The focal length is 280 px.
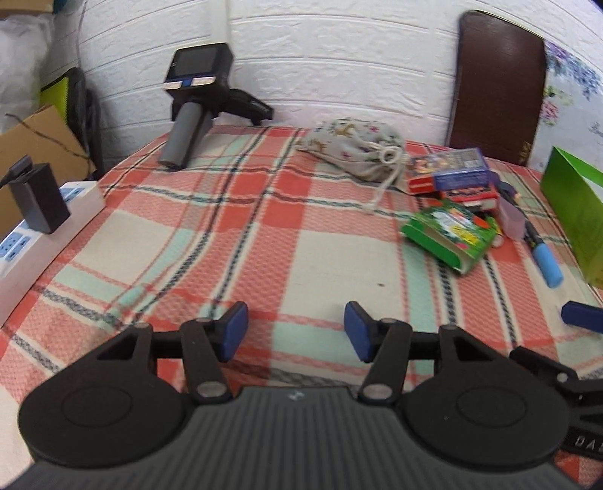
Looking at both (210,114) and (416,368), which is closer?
(416,368)

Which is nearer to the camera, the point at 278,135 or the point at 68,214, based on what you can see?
the point at 68,214

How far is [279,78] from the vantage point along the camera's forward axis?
1.295ft

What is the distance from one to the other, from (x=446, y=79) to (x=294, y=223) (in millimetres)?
360

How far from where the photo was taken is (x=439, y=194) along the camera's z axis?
24.6 cm

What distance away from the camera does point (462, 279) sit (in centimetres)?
17.6

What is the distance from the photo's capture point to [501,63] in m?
0.278

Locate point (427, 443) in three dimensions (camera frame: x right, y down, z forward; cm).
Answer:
(2.6, 4.0, 4.0)

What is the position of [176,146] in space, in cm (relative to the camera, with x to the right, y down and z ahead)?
(-13.7, -11.3, 29.6)

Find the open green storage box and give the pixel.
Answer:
(573,211)

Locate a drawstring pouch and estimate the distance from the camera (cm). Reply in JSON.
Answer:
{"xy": [358, 151], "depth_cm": 25.1}

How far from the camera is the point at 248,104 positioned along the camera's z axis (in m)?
0.353

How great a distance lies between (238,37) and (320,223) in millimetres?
356

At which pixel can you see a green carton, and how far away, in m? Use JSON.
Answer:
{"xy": [450, 236], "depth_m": 0.181}

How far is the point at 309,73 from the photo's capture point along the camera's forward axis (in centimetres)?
38.3

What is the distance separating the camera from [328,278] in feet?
0.587

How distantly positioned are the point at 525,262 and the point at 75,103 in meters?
0.704

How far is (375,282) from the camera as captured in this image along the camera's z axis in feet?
0.578

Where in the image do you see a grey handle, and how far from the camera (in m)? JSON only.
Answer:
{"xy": [196, 109], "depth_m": 0.313}

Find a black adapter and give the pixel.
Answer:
(41, 198)

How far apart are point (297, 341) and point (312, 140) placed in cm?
23.0

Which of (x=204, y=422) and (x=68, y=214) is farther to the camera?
(x=68, y=214)

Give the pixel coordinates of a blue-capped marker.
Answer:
(547,264)
